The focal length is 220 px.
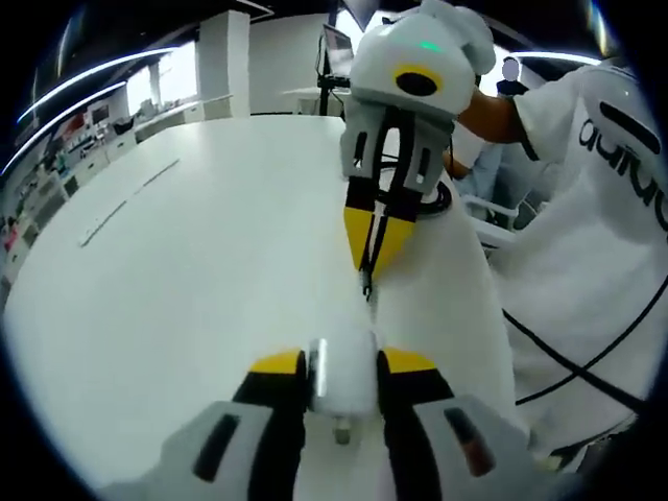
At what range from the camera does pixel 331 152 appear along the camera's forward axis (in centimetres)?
37.5

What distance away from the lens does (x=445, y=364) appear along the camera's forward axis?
12.6 cm

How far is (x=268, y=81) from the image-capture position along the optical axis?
11.702 ft

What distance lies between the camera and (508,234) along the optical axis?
381mm

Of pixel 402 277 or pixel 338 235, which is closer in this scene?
pixel 402 277

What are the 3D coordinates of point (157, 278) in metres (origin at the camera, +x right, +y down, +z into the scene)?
(-0.174, 0.027, 0.157)

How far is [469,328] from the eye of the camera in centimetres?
14.6

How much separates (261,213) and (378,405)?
0.21 metres

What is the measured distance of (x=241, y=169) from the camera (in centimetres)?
31.5

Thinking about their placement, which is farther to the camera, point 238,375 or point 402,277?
point 402,277

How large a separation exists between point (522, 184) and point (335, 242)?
2.991ft

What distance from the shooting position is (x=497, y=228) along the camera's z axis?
1.290ft

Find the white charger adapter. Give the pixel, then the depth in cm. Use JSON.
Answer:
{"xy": [344, 374], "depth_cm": 9.0}

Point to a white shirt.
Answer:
(595, 208)

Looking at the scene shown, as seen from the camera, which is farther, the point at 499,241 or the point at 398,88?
the point at 499,241

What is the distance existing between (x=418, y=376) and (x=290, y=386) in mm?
52

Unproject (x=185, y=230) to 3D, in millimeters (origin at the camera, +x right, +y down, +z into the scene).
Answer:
(-174, -22, 206)

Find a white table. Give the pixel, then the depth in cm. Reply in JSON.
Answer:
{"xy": [188, 262], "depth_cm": 17.5}

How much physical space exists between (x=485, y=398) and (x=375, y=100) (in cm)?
22.1

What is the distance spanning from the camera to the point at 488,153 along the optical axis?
646mm
